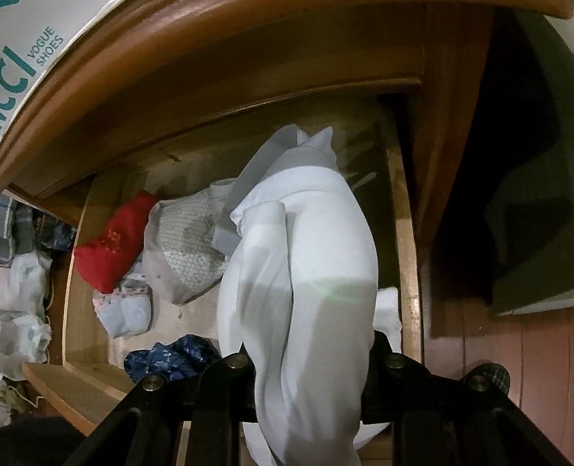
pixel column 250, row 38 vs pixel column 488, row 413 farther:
pixel column 250, row 38
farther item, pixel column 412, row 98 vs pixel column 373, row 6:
pixel column 412, row 98
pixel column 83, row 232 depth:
27.8 cm
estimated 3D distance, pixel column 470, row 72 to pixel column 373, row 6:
5.4 cm
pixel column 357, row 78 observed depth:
10.9 cm
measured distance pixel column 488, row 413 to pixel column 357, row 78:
13.3 cm
